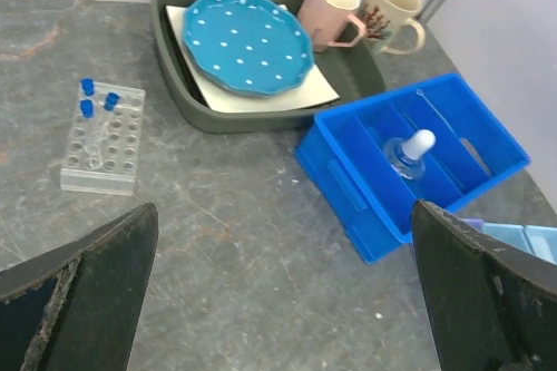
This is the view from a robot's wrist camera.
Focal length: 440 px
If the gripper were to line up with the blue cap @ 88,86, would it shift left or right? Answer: Left.
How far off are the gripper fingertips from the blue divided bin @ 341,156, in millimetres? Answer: Around 404 mm.
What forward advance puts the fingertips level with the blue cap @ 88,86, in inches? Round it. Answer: Around 11 in.
